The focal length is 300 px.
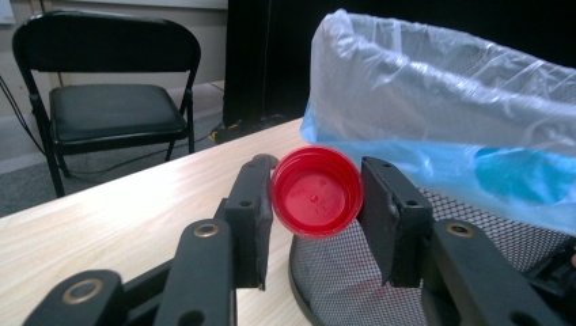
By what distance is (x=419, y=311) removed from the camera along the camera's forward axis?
0.23 metres

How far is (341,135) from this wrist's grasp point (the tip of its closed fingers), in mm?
80

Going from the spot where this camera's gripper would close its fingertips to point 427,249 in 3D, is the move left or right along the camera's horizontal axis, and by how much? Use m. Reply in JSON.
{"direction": "right", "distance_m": 0.024}

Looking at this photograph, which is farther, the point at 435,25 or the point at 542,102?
the point at 435,25

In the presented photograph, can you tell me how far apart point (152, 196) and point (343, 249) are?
11.09 inches

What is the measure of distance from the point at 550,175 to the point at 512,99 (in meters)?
0.03

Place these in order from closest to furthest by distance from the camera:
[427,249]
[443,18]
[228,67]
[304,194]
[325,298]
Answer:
[427,249] → [304,194] → [325,298] → [443,18] → [228,67]

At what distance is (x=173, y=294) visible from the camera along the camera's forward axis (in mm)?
52

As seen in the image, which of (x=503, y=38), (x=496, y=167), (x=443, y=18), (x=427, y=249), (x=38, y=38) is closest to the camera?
(x=427, y=249)

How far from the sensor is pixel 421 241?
0.240 ft

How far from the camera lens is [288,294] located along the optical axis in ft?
1.06

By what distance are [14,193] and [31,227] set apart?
115.2 centimetres

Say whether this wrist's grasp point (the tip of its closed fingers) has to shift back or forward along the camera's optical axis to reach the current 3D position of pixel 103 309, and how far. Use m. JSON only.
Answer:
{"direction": "back", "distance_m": 0.064}

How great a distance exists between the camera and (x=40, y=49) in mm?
700

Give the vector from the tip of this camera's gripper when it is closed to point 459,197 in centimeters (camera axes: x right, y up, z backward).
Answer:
(6.5, -0.8, -1.4)

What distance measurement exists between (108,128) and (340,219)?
101.8cm

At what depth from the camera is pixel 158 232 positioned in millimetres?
356

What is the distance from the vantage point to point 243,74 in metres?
1.59

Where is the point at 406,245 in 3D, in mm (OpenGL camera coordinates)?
(30, -21, -74)

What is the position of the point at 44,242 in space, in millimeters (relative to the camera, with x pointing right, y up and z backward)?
(-264, -86, -316)

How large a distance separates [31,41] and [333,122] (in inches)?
32.66

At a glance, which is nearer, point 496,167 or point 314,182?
point 314,182

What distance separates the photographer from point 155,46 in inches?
32.65

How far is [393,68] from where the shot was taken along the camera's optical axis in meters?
0.14

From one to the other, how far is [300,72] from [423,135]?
157.9 cm

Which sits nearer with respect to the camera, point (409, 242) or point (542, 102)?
point (409, 242)

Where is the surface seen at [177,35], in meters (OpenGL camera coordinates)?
(-0.316, 0.362, -0.834)
